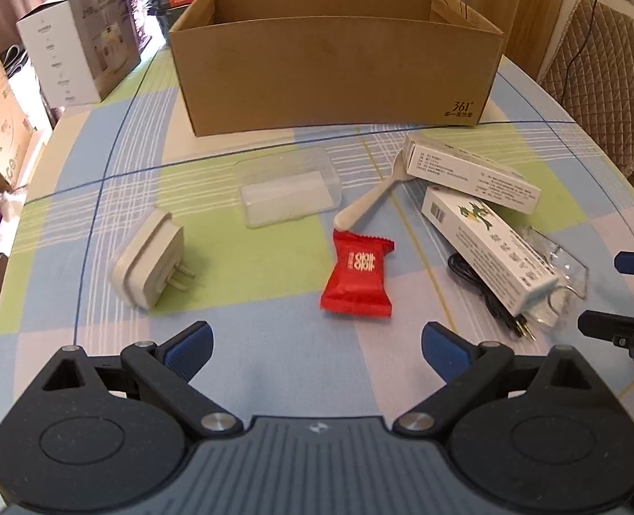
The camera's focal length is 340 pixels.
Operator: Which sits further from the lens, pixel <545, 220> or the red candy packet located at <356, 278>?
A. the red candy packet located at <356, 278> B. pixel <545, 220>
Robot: B.
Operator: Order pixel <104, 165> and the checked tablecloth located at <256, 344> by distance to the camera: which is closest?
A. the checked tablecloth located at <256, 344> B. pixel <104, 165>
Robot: A.
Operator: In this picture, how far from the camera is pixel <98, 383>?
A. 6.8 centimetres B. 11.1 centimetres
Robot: A.
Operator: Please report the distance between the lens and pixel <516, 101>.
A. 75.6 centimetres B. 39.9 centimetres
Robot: B.
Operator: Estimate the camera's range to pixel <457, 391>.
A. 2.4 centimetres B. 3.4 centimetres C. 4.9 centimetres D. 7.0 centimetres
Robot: D.
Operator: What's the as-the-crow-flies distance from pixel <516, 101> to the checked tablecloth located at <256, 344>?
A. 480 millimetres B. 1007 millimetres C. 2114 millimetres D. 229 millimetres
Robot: A.
